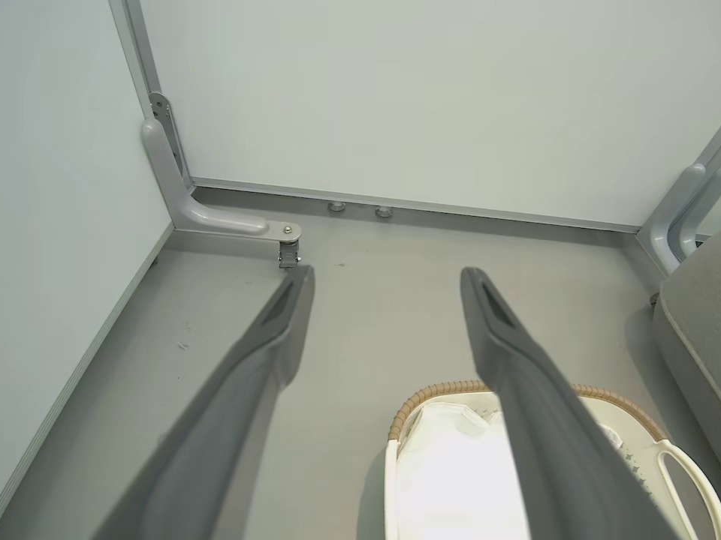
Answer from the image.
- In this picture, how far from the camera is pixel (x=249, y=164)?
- 758 millimetres
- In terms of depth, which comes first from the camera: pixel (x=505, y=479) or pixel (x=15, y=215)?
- pixel (x=15, y=215)
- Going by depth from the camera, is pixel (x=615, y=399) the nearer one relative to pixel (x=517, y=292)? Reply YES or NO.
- YES
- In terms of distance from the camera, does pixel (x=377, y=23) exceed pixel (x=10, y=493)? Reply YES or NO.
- YES
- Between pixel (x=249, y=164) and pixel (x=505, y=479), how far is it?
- 701 millimetres
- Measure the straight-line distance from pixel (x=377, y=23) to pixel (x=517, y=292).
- 542 millimetres
